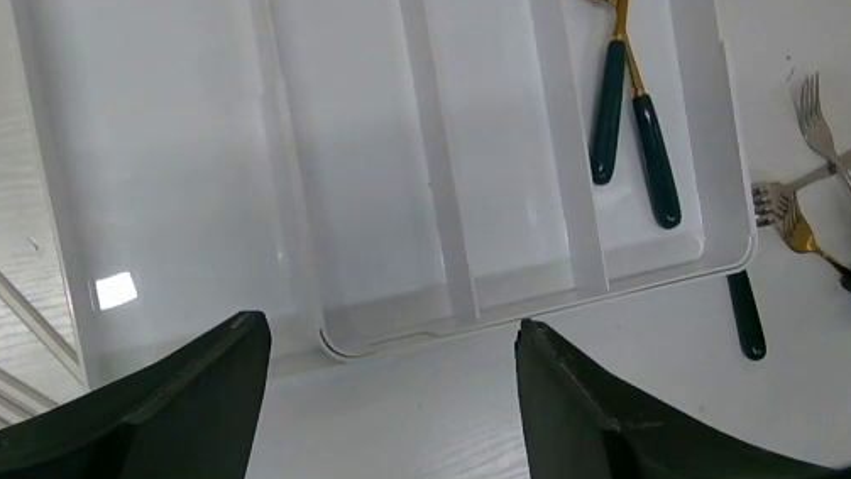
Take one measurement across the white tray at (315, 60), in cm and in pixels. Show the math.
True size ≈ 37.4 cm
Edges: (36, 122), (715, 10)
Apparent size = sqrt((715 - 36)^2 + (122 - 10)^2) = 688 px
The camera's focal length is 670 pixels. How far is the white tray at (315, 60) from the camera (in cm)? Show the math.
Distance = focal length * true size / apparent size = 670 * 37.4 / 688 = 36.4 cm
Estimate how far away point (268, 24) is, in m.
0.326
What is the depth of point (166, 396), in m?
0.095
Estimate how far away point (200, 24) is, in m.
0.327
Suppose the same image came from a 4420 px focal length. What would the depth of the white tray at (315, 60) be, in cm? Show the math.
Distance = focal length * true size / apparent size = 4420 * 37.4 / 688 = 240.3 cm
